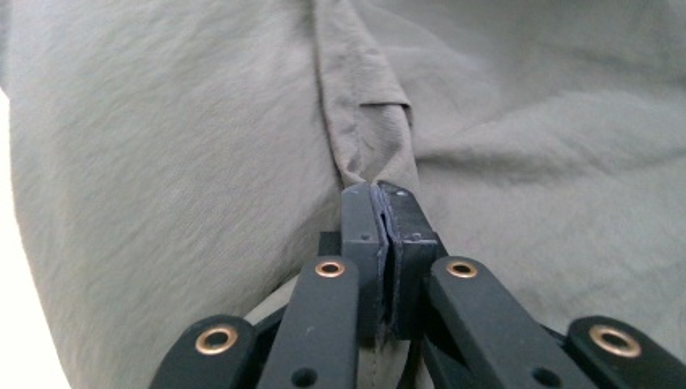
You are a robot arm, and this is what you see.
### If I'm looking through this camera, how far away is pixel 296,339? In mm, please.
~54 mm

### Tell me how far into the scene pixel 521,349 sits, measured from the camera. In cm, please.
~5.1 cm

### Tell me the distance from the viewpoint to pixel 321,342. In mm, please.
~54 mm

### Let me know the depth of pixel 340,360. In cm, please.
~5.1 cm

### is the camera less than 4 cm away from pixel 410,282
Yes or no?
no

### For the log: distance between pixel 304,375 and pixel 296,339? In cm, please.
~0.6 cm

